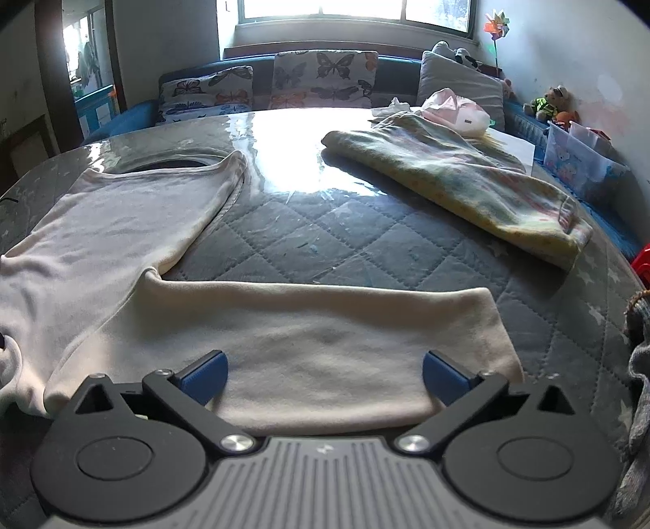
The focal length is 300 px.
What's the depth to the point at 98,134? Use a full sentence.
The distance from the camera to the point at 98,134 is 1042 millimeters.
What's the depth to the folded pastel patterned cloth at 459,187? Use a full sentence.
The distance from the camera to the folded pastel patterned cloth at 459,187 is 253 millimeters.
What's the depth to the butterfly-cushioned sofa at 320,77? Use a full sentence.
The distance from the camera to the butterfly-cushioned sofa at 320,77 is 1426 millimeters.
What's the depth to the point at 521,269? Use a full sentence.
The distance from the camera to the point at 521,269 is 211 millimeters.
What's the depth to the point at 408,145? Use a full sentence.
The distance from the camera to the point at 408,145 is 335 millimeters.
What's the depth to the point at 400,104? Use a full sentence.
The distance from the camera to the point at 400,104 is 471 millimeters.
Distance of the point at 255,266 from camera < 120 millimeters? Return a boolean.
false
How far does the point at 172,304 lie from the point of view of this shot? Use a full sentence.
The distance between the lens and the point at 172,304 is 168 millimeters.
